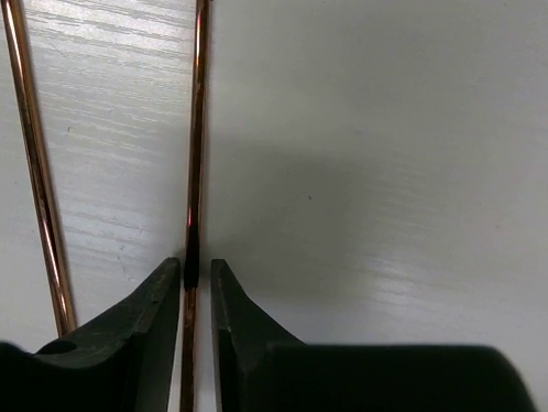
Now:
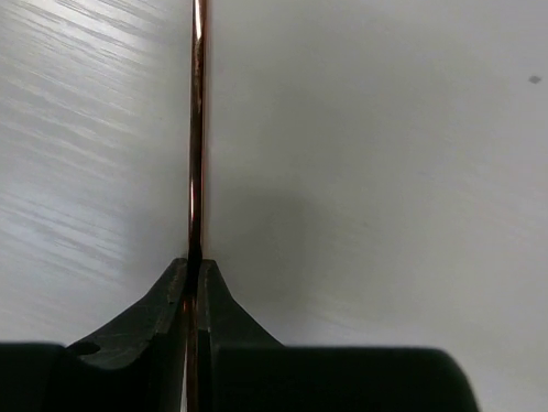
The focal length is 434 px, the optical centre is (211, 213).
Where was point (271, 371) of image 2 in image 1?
on the gripper
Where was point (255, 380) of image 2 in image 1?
on the gripper
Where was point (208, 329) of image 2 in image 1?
on the gripper
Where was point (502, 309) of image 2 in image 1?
[494, 264]
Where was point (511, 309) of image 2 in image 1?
[505, 263]
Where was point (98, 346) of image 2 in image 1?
on the gripper
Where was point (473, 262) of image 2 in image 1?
[445, 218]
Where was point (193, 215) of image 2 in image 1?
moved
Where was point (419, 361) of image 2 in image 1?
on the gripper
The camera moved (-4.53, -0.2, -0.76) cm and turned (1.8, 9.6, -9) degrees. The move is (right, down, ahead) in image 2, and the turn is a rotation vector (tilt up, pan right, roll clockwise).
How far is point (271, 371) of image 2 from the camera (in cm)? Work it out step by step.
Match in image 1: it moves with the camera, so can't triangulate
Depth by eye: about 3.3 cm
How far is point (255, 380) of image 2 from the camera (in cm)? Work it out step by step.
Match in image 1: it moves with the camera, so can't triangulate
Depth by eye: about 3.2 cm
